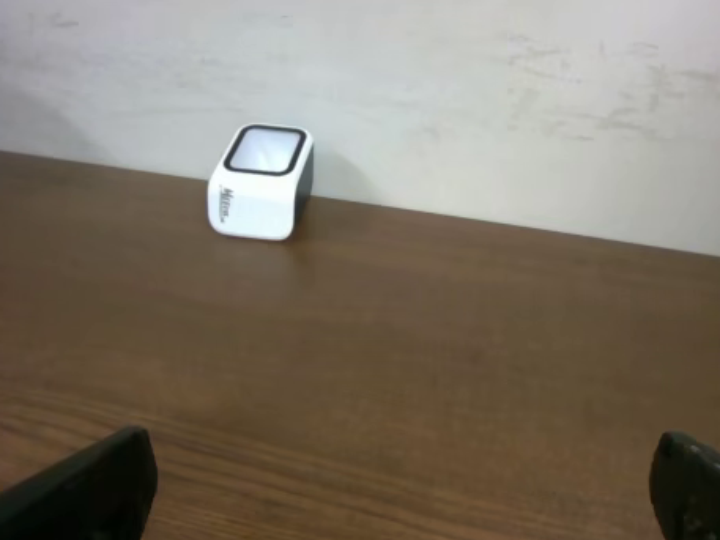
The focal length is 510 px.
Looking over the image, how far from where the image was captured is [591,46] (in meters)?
0.494

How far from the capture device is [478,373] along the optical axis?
1.225 feet

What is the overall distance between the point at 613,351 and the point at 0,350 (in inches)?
18.14

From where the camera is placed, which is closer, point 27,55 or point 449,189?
point 449,189

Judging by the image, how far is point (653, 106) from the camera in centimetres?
50.5

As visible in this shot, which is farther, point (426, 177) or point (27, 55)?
point (27, 55)

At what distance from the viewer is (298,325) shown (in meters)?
0.420

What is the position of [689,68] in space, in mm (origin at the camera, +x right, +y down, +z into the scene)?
(329, -202, 480)

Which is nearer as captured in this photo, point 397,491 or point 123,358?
point 397,491

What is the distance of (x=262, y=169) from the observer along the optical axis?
53.9 centimetres

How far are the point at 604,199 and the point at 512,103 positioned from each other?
0.153m

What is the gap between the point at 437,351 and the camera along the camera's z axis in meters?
0.394

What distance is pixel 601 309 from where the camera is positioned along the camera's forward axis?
1.487 ft

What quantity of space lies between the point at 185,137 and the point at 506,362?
50.1 centimetres

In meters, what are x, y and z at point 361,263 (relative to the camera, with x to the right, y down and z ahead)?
(0.003, -0.006, 0.509)

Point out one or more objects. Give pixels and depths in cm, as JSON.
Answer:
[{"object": "pale wall", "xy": [534, 82], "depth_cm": 52.5}]

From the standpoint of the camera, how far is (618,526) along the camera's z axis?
26.8 cm

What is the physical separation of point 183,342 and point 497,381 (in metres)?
0.235
